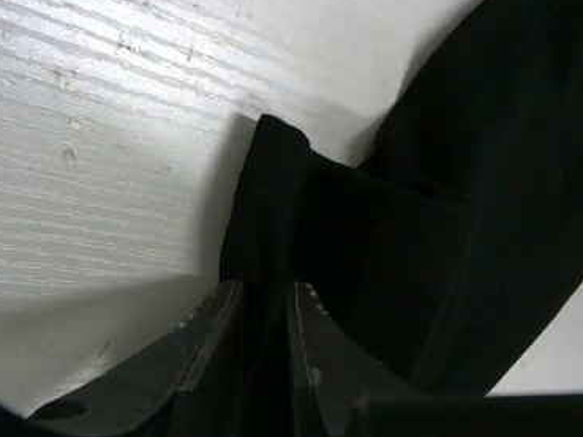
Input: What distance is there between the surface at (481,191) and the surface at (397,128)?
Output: 1.6 inches.
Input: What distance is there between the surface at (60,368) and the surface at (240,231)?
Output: 2.1 inches.
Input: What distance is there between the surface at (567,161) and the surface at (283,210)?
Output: 5.8 inches.
